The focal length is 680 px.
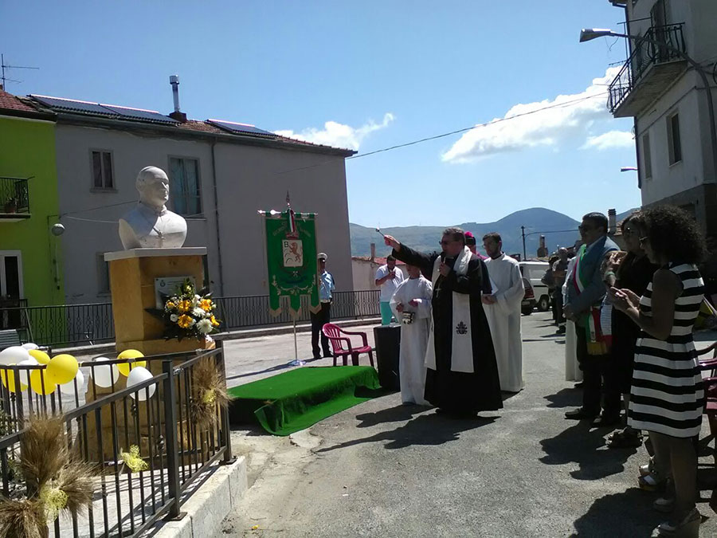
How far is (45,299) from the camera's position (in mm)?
21031

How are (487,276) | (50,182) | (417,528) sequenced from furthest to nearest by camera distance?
1. (50,182)
2. (487,276)
3. (417,528)

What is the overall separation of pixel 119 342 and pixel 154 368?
86 cm

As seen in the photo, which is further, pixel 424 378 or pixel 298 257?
pixel 298 257

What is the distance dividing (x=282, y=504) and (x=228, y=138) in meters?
22.2

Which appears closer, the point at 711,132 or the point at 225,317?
the point at 711,132

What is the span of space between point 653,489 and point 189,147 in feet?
73.9

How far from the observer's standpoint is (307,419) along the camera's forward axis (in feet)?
24.2

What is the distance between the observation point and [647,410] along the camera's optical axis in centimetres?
380

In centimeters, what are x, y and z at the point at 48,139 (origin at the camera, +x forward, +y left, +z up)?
(2119, 961, 401)

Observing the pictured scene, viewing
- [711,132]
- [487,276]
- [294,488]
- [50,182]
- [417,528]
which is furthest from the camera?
[50,182]

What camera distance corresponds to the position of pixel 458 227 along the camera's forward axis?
24.7 feet

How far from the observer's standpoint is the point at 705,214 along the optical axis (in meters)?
17.9

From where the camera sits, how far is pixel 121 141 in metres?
22.8

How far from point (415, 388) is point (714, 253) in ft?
39.9

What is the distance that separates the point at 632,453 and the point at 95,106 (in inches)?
882

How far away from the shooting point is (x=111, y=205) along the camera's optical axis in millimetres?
22469

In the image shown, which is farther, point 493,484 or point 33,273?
point 33,273

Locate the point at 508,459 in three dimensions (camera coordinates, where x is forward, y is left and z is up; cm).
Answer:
(534, -118, -149)

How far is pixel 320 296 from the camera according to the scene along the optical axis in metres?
13.5

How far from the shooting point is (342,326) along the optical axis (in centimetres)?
2377

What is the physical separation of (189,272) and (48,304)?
1695 cm

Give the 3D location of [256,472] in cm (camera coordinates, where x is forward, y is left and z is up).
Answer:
(560, 83, -167)
